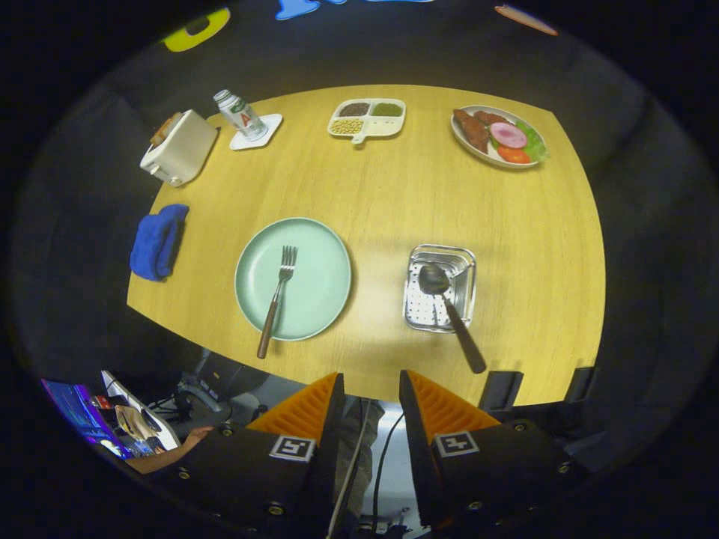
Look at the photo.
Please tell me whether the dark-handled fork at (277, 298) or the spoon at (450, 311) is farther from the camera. The dark-handled fork, by depth.
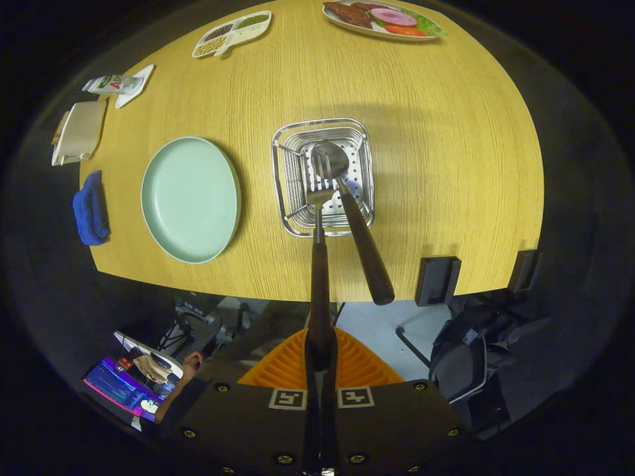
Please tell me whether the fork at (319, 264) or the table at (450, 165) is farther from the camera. The table, by depth.
